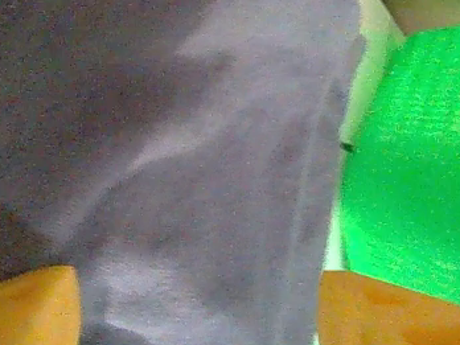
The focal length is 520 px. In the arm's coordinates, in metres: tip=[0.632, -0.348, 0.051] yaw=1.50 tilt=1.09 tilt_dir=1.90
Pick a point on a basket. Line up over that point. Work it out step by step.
Basket: pixel (456, 167)
Going straight down, the gripper lands at: (69, 259)
Error right in the image ≈ 0.196 m
Error up in the image ≈ -0.012 m (measured parallel to the ground, though from here the point appears above the landing spot)
Image right, in the arm's axes = (cos(yaw), sin(yaw)) = (cos(1.50), sin(1.50)) = (0.071, 0.997)
Image up, in the arm's axes = (-sin(yaw), cos(yaw)) = (-0.997, 0.071)
Move = error right × image right + error up × image up = 0.196 × (0.071, 0.997) + (-0.012) × (-0.997, 0.071) = (0.026, 0.195) m
Goal = tip + move = (0.632, -0.348) + (0.026, 0.195) = (0.658, -0.153) m
Length of the move = √(0.026² + 0.195²) = 0.197 m
Lined up before moving (within 0.02 m)? 0.197 ≥ 0.02, so no
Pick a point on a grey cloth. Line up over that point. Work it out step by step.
Grey cloth: pixel (167, 115)
Going straight down, the gripper lands at: (69, 259)
Error right in the image ≈ 0.033 m
Error up in the image ≈ 0.026 m
Image right, in the arm's axes = (cos(yaw), sin(yaw)) = (cos(1.50), sin(1.50)) = (0.071, 0.997)
Image up, in the arm's axes = (-sin(yaw), cos(yaw)) = (-0.997, 0.071)
Move = error right × image right + error up × image up = 0.033 × (0.071, 0.997) + 0.026 × (-0.997, 0.071) = (-0.024, 0.035) m
Goal = tip + move = (0.632, -0.348) + (-0.024, 0.035) = (0.608, -0.313) m
Length of the move = √((-0.024)² + 0.035²) = 0.042 m
Lined up before moving (within 0.02 m)? 0.042 ≥ 0.02, so no
